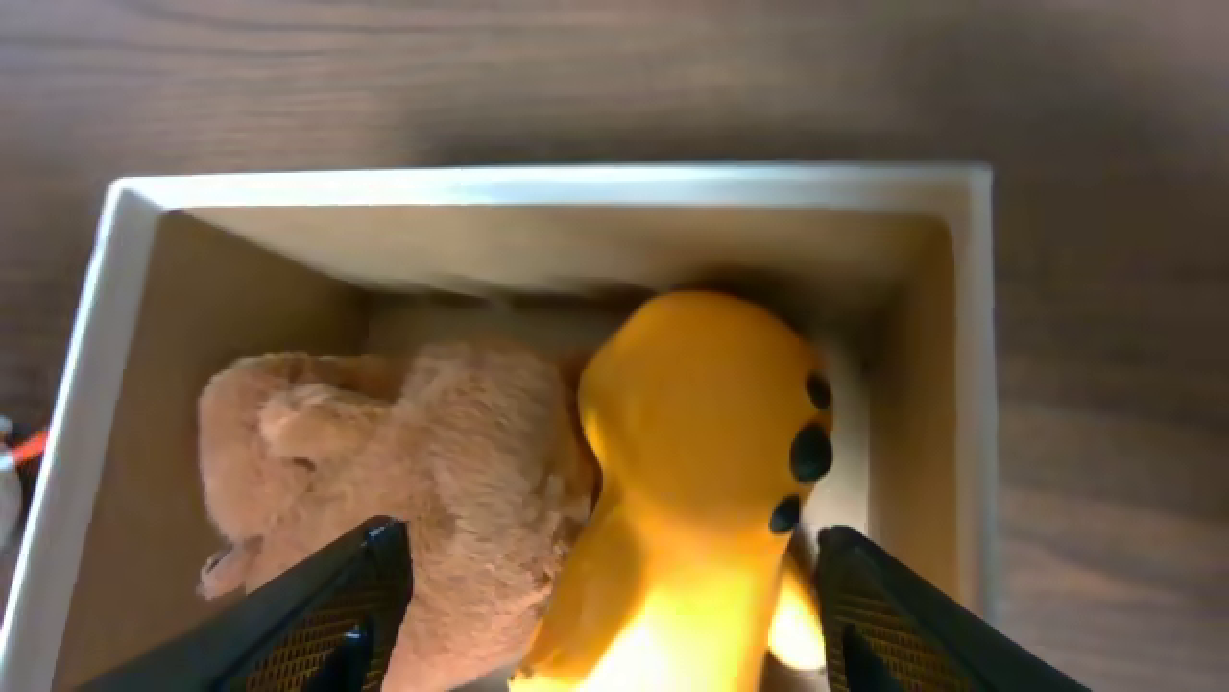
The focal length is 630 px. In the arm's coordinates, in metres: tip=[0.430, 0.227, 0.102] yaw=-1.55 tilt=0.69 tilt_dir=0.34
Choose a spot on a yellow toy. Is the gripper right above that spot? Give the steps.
Yellow toy: pixel (680, 596)
Spot straight below the gripper: (650, 550)
Offset right in the image ~ 0.006 m
Offset up in the image ~ -0.009 m
Image right, in the arm's axes = (cos(yaw), sin(yaw)) = (cos(-1.55), sin(-1.55)) = (0.021, -1.000)
Image up, in the arm's axes = (-sin(yaw), cos(yaw)) = (1.000, 0.021)
Move = offset right * image right + offset up * image up = 0.006 * (0.021, -1.000) + (-0.009) * (1.000, 0.021) = (-0.009, -0.006) m
Goal = tip + move = (0.430, 0.227) + (-0.009, -0.006) = (0.421, 0.221) m
Length of the move = sqrt((-0.009)**2 + (-0.006)**2) = 0.011 m
Lined up (within 0.02 m)? 0.011 < 0.02, so yes
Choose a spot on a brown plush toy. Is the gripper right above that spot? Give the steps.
Brown plush toy: pixel (433, 443)
Spot straight below the gripper: (650, 550)
Offset right in the image ~ -0.047 m
Offset up in the image ~ 0.022 m
Image right, in the arm's axes = (cos(yaw), sin(yaw)) = (cos(-1.55), sin(-1.55)) = (0.021, -1.000)
Image up, in the arm's axes = (-sin(yaw), cos(yaw)) = (1.000, 0.021)
Move = offset right * image right + offset up * image up = -0.047 * (0.021, -1.000) + 0.022 * (1.000, 0.021) = (0.021, 0.047) m
Goal = tip + move = (0.430, 0.227) + (0.021, 0.047) = (0.451, 0.274) m
Length of the move = sqrt(0.021**2 + 0.047**2) = 0.051 m
Lined up (within 0.02 m)? 0.051 >= 0.02, so no
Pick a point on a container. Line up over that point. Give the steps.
Container: pixel (365, 260)
Spot straight below the gripper: (650, 550)
Offset right in the image ~ -0.089 m
Offset up in the image ~ 0.078 m
Image right, in the arm's axes = (cos(yaw), sin(yaw)) = (cos(-1.55), sin(-1.55)) = (0.021, -1.000)
Image up, in the arm's axes = (-sin(yaw), cos(yaw)) = (1.000, 0.021)
Move = offset right * image right + offset up * image up = -0.089 * (0.021, -1.000) + 0.078 * (1.000, 0.021) = (0.076, 0.091) m
Goal = tip + move = (0.430, 0.227) + (0.076, 0.091) = (0.506, 0.318) m
Length of the move = sqrt(0.076**2 + 0.091**2) = 0.119 m
Lined up already (within 0.02 m)? 0.119 >= 0.02, so no
